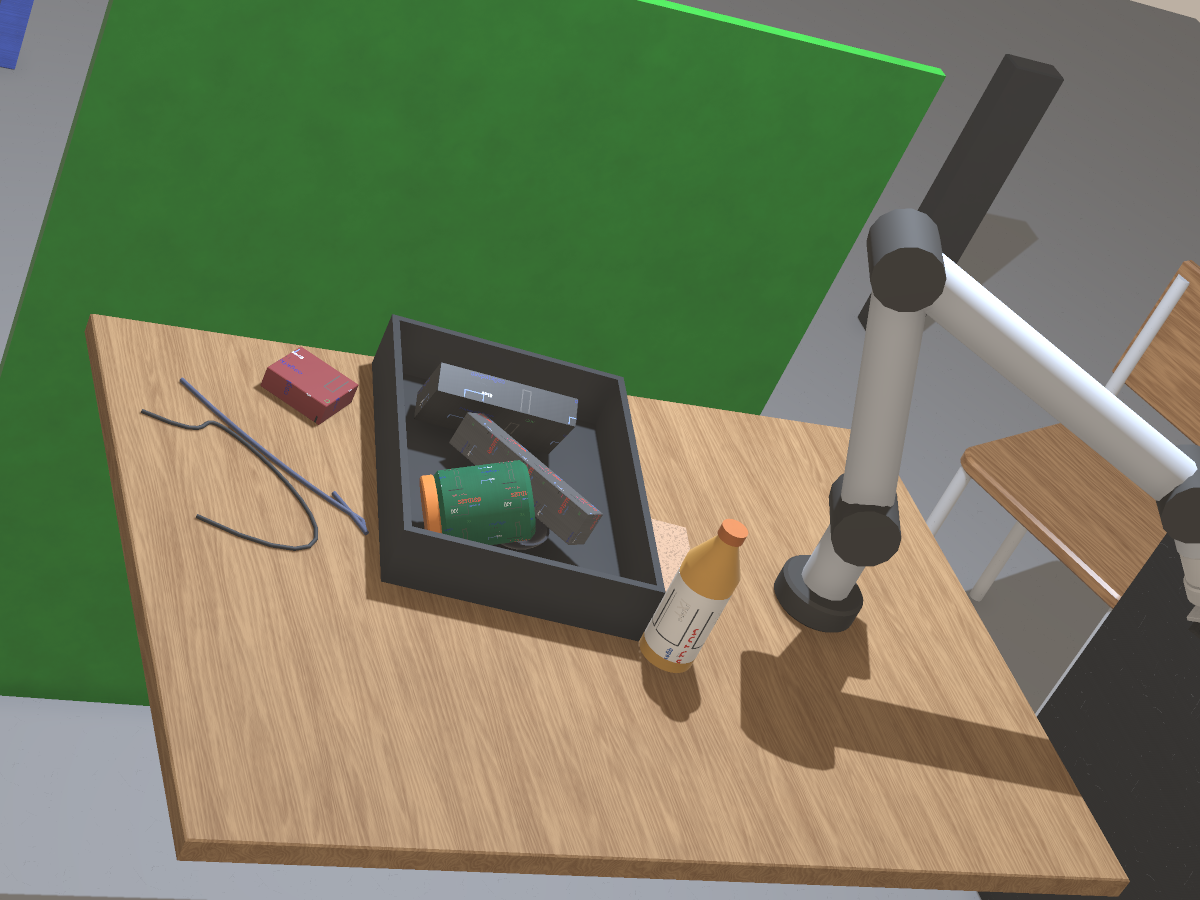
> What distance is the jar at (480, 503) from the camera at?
7.6 feet
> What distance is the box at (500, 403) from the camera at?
8.3 feet
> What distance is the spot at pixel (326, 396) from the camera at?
8.1 feet
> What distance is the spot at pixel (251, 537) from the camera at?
7.5 feet
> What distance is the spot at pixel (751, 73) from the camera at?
9.4 feet
